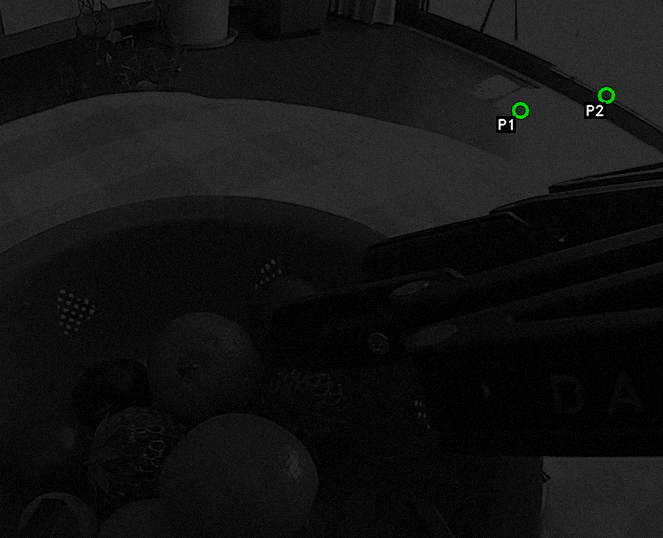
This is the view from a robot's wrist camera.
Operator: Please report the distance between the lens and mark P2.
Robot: I'd estimate 1.95 metres.
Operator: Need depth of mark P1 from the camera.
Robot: 1.84 metres or so.
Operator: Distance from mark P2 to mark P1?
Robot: My estimate is 0.46 metres.
